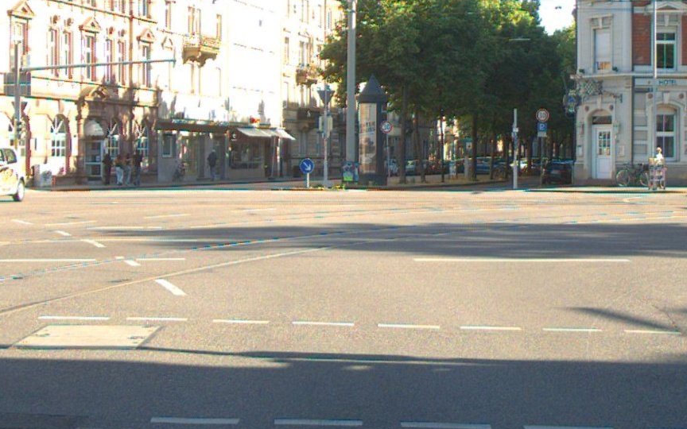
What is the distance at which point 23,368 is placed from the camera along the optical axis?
8.36 meters

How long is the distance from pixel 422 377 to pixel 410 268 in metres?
7.22

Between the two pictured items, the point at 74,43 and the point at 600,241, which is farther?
the point at 74,43

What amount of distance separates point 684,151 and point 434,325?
1935 inches

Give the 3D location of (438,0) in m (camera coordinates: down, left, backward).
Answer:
(-10.89, -5.09, -68.07)

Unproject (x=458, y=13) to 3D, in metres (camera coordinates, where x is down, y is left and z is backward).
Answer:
(-10.34, -6.22, -68.83)

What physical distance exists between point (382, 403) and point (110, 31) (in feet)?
214

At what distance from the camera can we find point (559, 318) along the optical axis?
11.4 meters

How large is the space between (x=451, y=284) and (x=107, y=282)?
3663 millimetres

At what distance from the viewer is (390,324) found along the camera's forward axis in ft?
35.5

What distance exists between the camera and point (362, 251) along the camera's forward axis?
58.2ft

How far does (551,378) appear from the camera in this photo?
27.9 feet

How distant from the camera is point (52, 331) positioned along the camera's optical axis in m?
9.99

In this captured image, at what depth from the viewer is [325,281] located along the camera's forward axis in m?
14.0

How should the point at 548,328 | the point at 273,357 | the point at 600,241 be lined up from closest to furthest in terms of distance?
the point at 273,357, the point at 548,328, the point at 600,241

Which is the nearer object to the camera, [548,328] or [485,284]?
[548,328]

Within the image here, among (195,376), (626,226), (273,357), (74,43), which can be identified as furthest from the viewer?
(74,43)

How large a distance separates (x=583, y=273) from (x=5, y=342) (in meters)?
7.69

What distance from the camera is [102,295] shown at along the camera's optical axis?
488 inches

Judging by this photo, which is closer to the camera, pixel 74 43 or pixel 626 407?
pixel 626 407

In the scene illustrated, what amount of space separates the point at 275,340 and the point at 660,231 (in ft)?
45.7

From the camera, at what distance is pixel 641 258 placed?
1730cm

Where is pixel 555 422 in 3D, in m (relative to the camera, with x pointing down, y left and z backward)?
(1.11, -1.19, -7.25)
